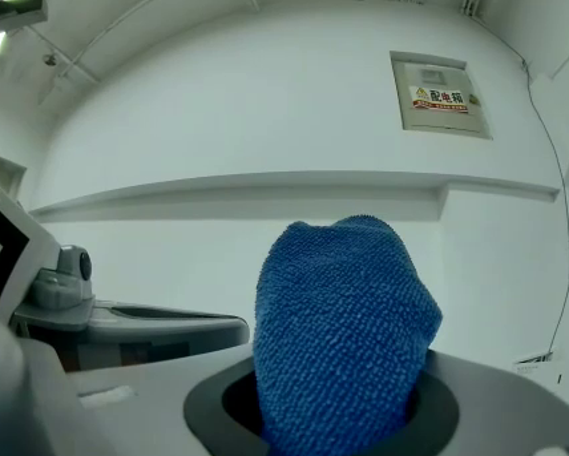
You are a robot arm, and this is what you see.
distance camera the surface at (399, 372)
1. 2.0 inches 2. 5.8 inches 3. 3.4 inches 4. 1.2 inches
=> 1. 2.0 inches
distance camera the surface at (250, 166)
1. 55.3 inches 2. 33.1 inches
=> 2. 33.1 inches
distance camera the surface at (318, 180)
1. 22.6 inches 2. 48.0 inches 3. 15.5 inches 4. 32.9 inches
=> 4. 32.9 inches
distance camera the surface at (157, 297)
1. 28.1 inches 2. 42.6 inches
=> 2. 42.6 inches
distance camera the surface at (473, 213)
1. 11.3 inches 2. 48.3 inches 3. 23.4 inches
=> 3. 23.4 inches
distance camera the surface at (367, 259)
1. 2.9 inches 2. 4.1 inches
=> 1. 2.9 inches
